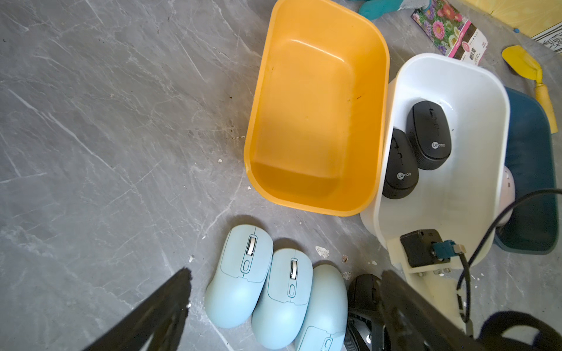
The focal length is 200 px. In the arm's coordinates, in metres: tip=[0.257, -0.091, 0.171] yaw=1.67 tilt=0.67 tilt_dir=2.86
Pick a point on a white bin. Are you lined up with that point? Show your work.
White bin: at (474, 91)
Where the gripper would land if lowered straight down: (249, 234)
Gap right in the image ≈ 0.329 m
Gap up in the image ≈ 0.189 m
Image right, in the arm's axes = (cos(yaw), sin(yaw)) = (cos(1.67), sin(1.67)) = (-0.099, 0.995)
Image up, in the arm's axes = (-sin(yaw), cos(yaw)) = (-0.995, -0.099)
Move = gap right · image right + gap up · image up = 0.329 · (-0.099, 0.995) + 0.189 · (-0.995, -0.099) = (-0.221, 0.309) m
Target = tip + move = (0.257, -0.091) + (-0.221, 0.309) = (0.036, 0.218) m
Length of the move = √((-0.221)² + 0.309²) = 0.380 m
Lined up (within 0.02 m)? 0.380 ≥ 0.02, so no
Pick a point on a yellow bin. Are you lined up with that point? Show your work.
Yellow bin: at (264, 121)
Where the gripper would land if lowered straight down: (249, 234)
Gap right in the image ≈ 0.020 m
Gap up in the image ≈ 0.138 m
Image right, in the arm's axes = (cos(yaw), sin(yaw)) = (cos(1.67), sin(1.67)) = (-0.099, 0.995)
Image up, in the arm's axes = (-sin(yaw), cos(yaw)) = (-0.995, -0.099)
Move = gap right · image right + gap up · image up = 0.020 · (-0.099, 0.995) + 0.138 · (-0.995, -0.099) = (-0.139, 0.006) m
Target = tip + move = (0.257, -0.091) + (-0.139, 0.006) = (0.118, -0.085) m
Length of the move = √((-0.139)² + 0.006²) = 0.139 m
Lined up (within 0.02 m)? 0.139 ≥ 0.02, so no
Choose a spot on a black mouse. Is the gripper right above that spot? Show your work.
Black mouse: at (361, 292)
Where the gripper would land if lowered straight down: (249, 234)
Gap right in the image ≈ 0.149 m
Gap up in the image ≈ -0.076 m
Image right, in the arm's axes = (cos(yaw), sin(yaw)) = (cos(1.67), sin(1.67)) = (-0.099, 0.995)
Image up, in the arm's axes = (-sin(yaw), cos(yaw)) = (-0.995, -0.099)
Move = gap right · image right + gap up · image up = 0.149 · (-0.099, 0.995) + (-0.076) · (-0.995, -0.099) = (0.061, 0.156) m
Target = tip + move = (0.257, -0.091) + (0.061, 0.156) = (0.318, 0.065) m
Length of the move = √(0.061² + 0.156²) = 0.168 m
Lined up (within 0.02 m)? 0.168 ≥ 0.02, so no
